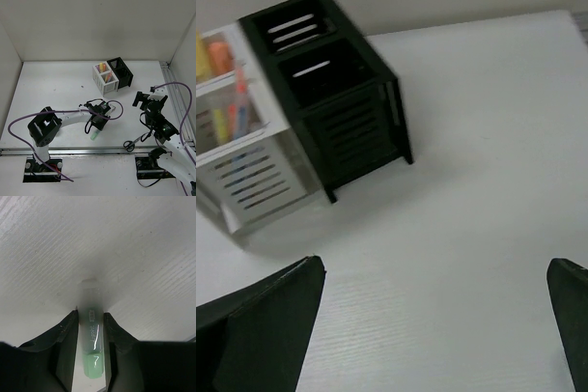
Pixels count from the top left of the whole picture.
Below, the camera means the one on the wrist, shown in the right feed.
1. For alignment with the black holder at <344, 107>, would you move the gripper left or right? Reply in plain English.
With respect to the fingers, the black holder at <344, 107> is located on the left.
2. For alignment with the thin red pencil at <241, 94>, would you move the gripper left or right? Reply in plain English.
With respect to the fingers, the thin red pencil at <241, 94> is located on the left.
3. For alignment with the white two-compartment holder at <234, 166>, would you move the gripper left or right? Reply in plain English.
With respect to the fingers, the white two-compartment holder at <234, 166> is located on the left.
